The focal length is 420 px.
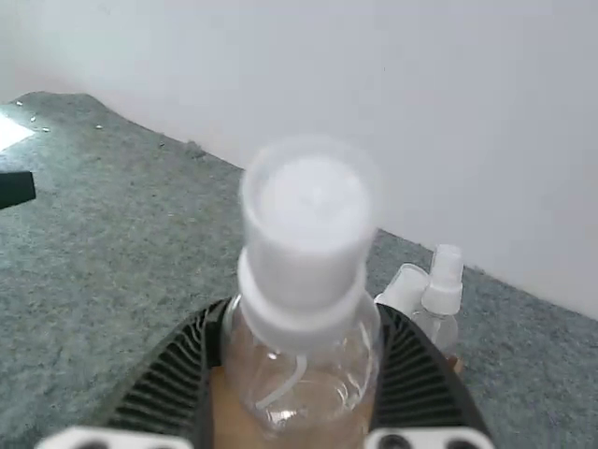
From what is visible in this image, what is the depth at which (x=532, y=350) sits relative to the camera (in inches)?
15.50

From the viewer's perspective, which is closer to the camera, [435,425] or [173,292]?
[435,425]

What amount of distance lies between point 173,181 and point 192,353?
0.453 m

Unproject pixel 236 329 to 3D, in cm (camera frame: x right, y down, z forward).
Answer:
(-1.9, 2.8, 11.1)

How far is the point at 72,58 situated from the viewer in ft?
2.021

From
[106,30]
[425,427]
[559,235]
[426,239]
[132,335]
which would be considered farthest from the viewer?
[106,30]

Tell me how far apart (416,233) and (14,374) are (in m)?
0.400

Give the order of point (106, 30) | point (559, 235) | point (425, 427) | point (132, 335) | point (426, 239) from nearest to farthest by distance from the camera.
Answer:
point (425, 427), point (132, 335), point (559, 235), point (426, 239), point (106, 30)

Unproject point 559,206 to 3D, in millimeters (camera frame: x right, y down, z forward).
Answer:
(239, -18, 403)

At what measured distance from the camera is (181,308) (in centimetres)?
36.6

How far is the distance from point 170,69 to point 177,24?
0.059 meters

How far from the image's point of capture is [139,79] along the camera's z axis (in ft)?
1.889

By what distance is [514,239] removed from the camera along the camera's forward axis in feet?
1.449

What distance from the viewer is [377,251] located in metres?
0.479

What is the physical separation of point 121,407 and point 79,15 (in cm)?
64.3

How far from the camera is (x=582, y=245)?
1.341 feet

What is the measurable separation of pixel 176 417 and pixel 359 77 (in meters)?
0.413

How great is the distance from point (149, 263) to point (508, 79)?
37.0 centimetres

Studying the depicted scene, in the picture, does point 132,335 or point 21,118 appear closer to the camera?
point 132,335

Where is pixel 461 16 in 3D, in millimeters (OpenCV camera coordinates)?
(135, -184, 373)

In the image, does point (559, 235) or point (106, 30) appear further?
point (106, 30)

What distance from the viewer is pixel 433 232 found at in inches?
19.04

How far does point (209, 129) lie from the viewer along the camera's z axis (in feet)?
1.848
